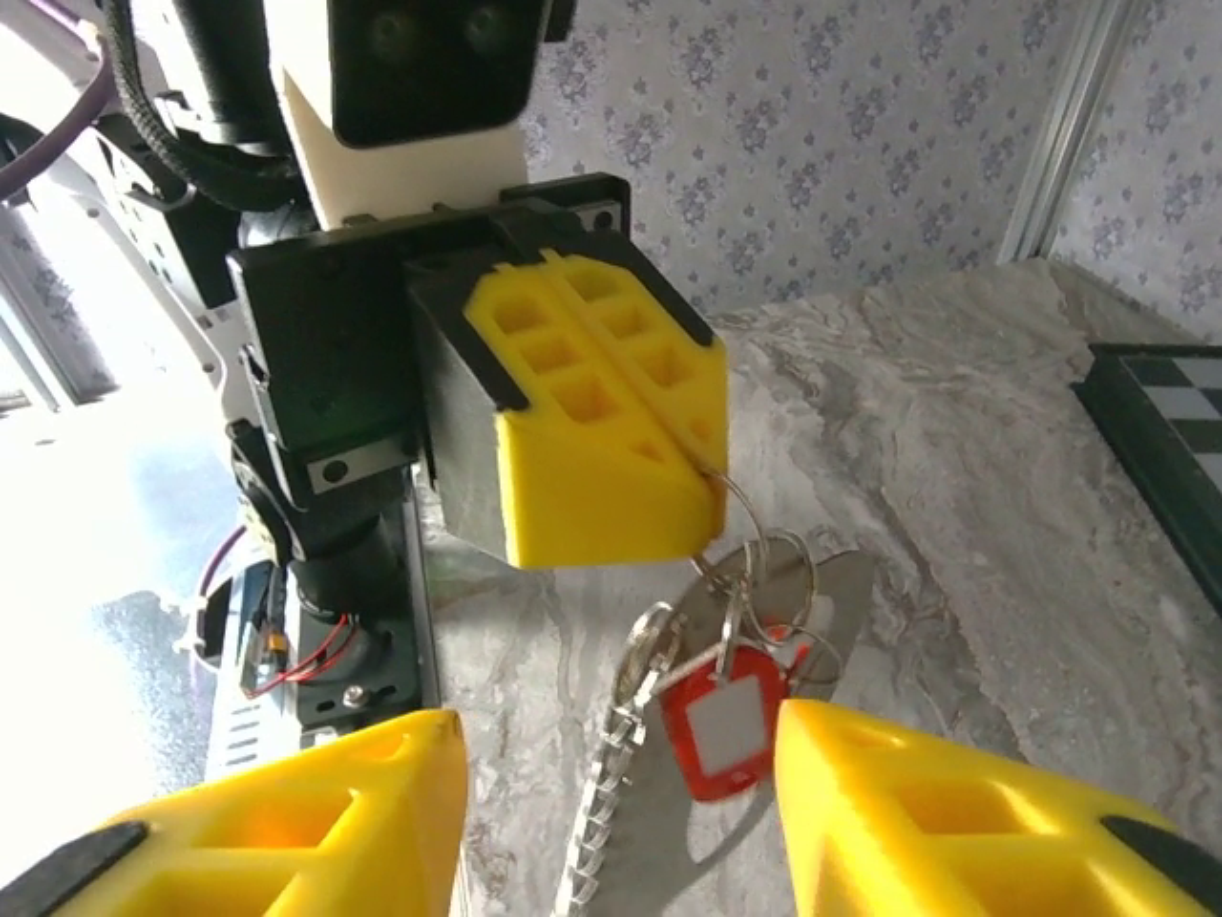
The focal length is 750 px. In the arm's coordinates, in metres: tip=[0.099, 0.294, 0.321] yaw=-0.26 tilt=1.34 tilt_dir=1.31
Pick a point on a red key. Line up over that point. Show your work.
Red key: at (720, 725)
Where the gripper would land: below the picture
Gap right in the picture ≈ 0.018 m
Gap up in the picture ≈ 0.023 m
Picture right, in the arm's axes = (cos(yaw), sin(yaw)) = (cos(-0.26), sin(-0.26)) = (0.966, -0.257)
Picture up, in the arm's axes = (-sin(yaw), cos(yaw)) = (0.257, 0.966)
Move = gap right * picture right + gap up * picture up = 0.018 * (0.966, -0.257) + 0.023 * (0.257, 0.966) = (0.023, 0.018) m
Target = tip + move = (0.099, 0.294) + (0.023, 0.018) = (0.122, 0.312) m
Length of the move = sqrt(0.023^2 + 0.018^2) = 0.029 m
Lined up already (within 0.02 m)? 0.029 >= 0.02, so no
